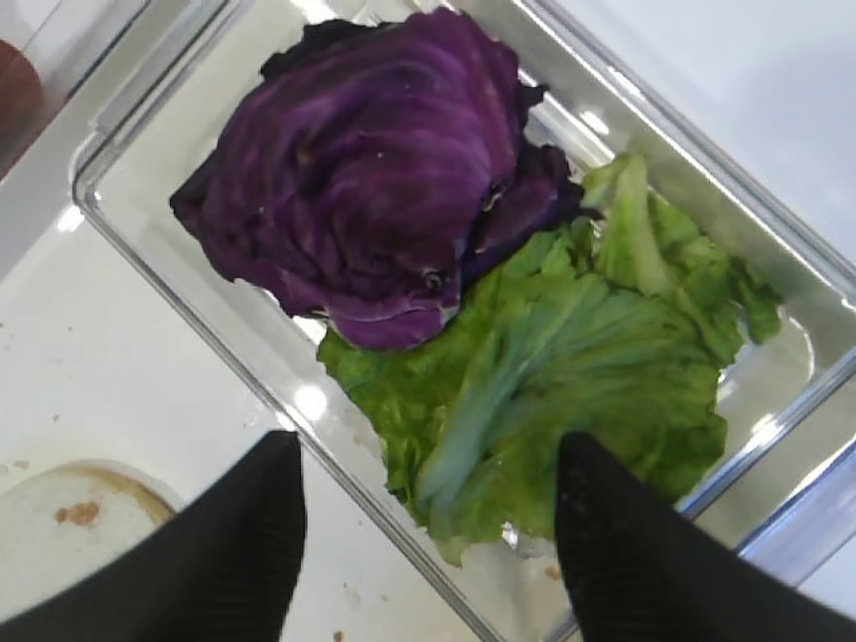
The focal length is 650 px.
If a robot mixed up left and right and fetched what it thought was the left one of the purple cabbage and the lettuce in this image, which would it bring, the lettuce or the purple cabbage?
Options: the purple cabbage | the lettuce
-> the lettuce
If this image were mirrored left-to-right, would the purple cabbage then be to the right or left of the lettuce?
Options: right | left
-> right
